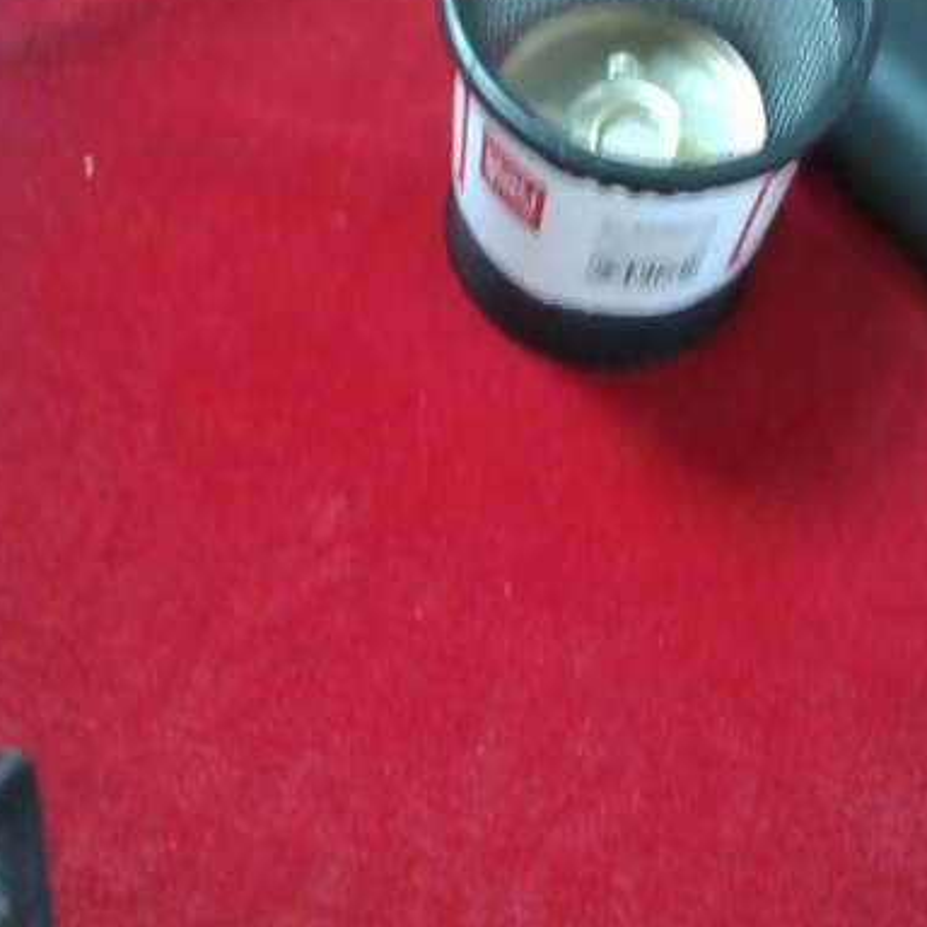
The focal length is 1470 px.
The can located at [648, 78] — how far ahead of the fingertips along the approach axis?
a: 15 inches
b: 4 inches
c: 7 inches
d: 10 inches
Answer: d
In the wrist cam, what up/down offset separates the end effector's pointing axis from the can located at [648, 78]?
a: up 1 inch
b: down 1 inch
Answer: a
Should you shift left or right to be lined up with the can located at [648, 78]?
a: right
b: left
Answer: a
